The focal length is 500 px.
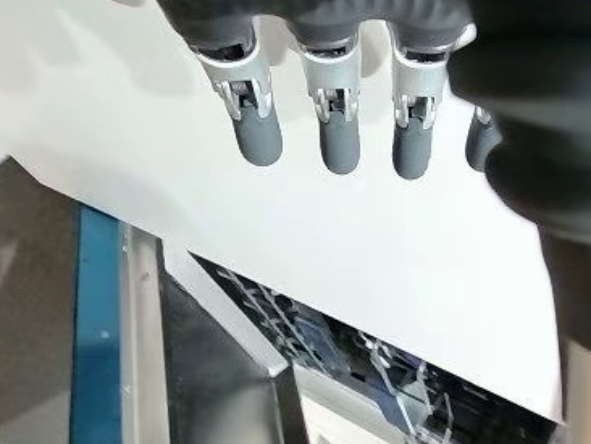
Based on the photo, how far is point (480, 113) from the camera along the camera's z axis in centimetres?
14.6

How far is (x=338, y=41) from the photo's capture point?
0.138 meters

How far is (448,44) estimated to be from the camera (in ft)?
0.420

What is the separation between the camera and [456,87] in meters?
0.067

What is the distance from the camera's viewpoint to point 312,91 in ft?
0.540

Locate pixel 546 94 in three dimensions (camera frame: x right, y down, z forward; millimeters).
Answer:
(27, -14, 53)

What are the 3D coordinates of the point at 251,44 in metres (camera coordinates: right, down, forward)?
(-0.010, -0.044, 0.135)

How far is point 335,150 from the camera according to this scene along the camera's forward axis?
0.189 meters

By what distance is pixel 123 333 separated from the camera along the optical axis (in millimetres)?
443

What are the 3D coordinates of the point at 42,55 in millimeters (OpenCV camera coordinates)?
(-143, -95, 332)

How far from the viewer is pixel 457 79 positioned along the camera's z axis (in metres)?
0.066

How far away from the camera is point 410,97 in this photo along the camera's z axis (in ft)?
0.504
